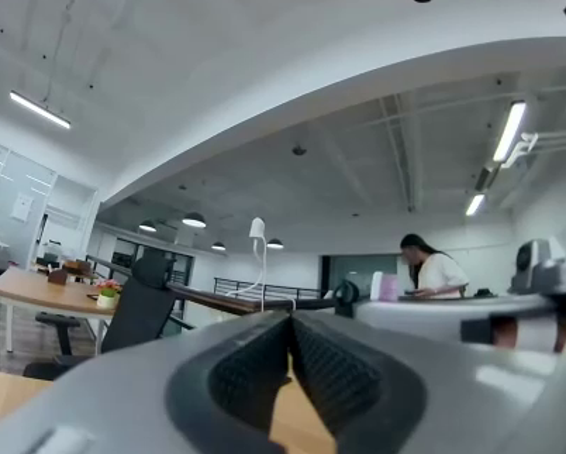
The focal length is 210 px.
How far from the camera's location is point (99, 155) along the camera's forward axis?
11.268ft

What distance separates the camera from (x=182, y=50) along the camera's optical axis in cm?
192.9

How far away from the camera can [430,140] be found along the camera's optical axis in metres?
2.893

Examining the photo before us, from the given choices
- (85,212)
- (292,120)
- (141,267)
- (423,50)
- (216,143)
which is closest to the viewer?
(423,50)

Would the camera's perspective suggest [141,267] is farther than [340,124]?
No

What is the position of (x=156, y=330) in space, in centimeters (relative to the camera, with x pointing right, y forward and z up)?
(-55.3, 82.7, -47.0)

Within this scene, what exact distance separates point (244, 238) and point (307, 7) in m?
5.937

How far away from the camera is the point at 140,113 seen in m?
2.976

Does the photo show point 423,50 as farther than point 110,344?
No

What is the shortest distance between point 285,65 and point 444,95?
7.295 ft

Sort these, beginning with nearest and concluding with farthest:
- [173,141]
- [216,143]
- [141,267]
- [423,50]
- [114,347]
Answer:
[423,50], [114,347], [141,267], [216,143], [173,141]

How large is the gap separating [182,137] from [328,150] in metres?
2.430

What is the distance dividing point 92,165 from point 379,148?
5.569 meters

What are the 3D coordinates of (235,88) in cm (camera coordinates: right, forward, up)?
(-44.0, 168.7, 127.3)

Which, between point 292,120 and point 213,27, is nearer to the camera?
point 292,120

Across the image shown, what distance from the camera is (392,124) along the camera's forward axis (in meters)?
2.676

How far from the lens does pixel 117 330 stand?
905mm

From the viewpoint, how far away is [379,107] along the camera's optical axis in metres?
2.504

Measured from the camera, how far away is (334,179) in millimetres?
4430

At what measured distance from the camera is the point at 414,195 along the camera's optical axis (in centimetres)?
453.7

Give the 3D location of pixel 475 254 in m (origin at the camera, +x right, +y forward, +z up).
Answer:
(4.817, 4.290, -0.807)

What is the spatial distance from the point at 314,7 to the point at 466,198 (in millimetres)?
5464

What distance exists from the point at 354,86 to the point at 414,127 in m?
2.418
